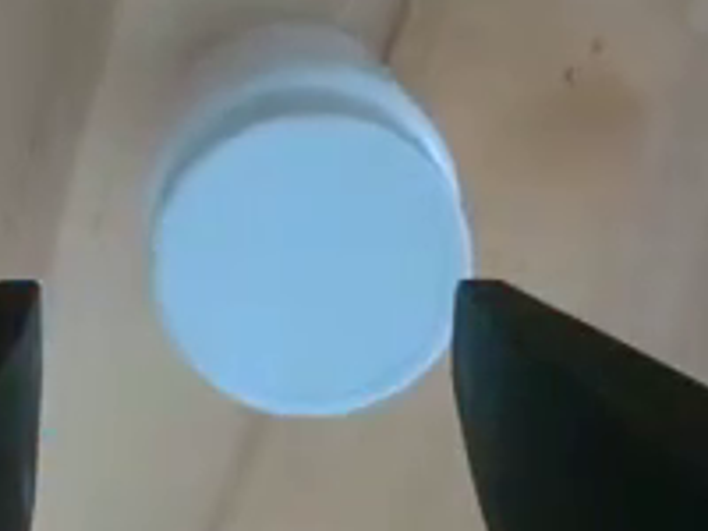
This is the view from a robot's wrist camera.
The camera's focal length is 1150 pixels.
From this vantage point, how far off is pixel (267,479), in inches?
8.3 in
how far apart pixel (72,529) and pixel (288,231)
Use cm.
11.0 cm
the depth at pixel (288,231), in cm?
12.5 cm
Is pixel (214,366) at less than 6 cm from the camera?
no
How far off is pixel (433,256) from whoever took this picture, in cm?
12.8 cm
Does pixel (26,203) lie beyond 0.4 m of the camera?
no
